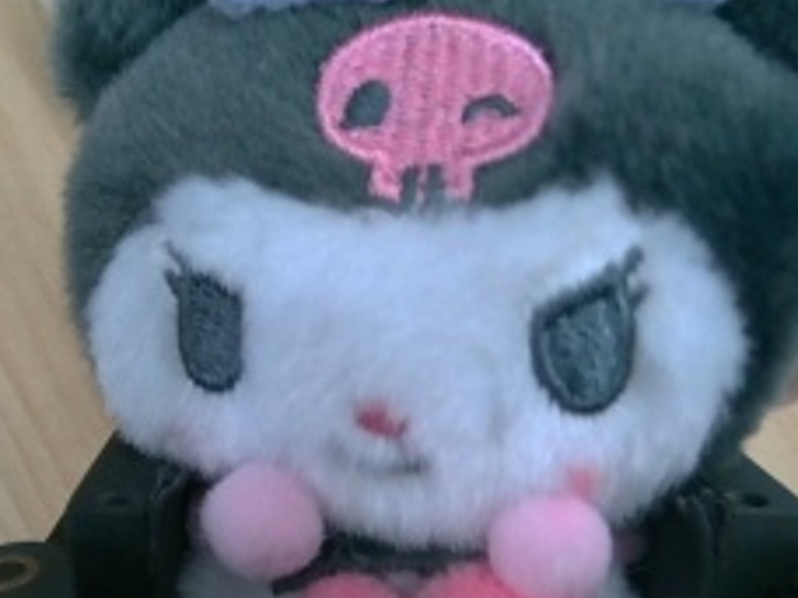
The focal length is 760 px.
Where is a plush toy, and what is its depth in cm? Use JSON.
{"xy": [453, 197], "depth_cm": 6.7}
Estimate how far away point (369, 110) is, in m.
0.066
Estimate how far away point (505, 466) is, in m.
0.070
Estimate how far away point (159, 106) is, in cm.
7.0
